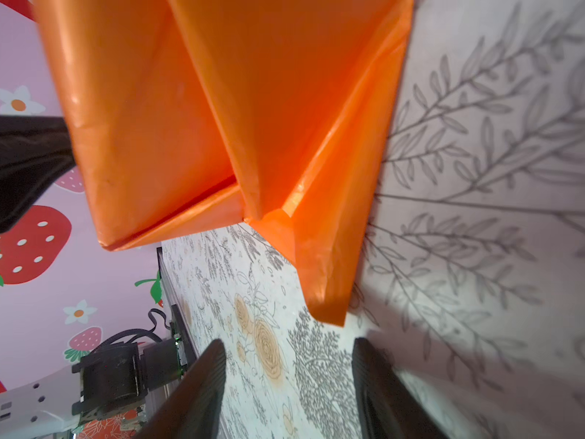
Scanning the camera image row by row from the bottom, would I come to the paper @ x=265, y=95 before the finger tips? no
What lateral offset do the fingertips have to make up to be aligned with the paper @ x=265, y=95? left: 0.7 cm
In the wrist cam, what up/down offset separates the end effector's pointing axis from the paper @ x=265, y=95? up: 8.5 cm
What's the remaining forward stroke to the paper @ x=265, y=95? 0.7 cm
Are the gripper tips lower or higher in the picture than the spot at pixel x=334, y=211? lower
